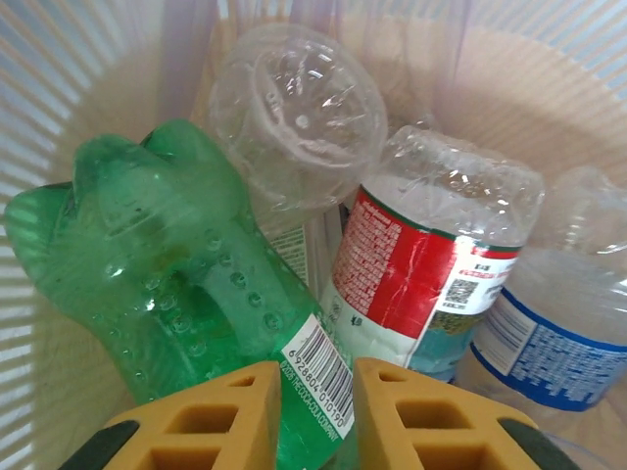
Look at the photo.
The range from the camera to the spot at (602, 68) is 0.14 meters.
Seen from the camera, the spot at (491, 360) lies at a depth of 0.16 meters.
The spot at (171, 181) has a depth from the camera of 0.09 meters.
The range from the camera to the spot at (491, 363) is 0.16 meters.
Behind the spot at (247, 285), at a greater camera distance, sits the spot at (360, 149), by 0.04 meters.
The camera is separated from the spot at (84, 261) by 0.09 meters.
